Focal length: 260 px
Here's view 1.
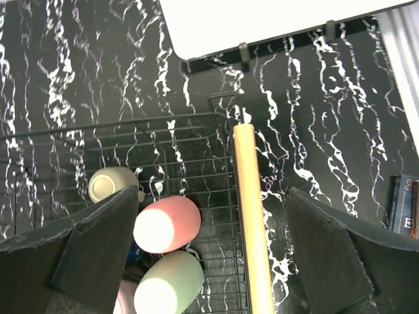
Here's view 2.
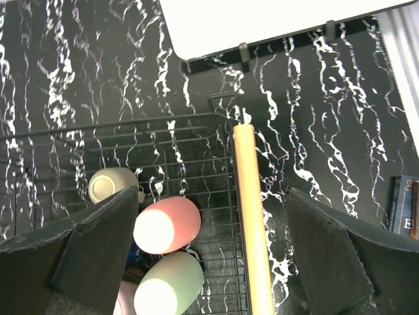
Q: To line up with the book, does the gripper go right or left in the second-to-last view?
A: right
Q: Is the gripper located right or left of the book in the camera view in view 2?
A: left
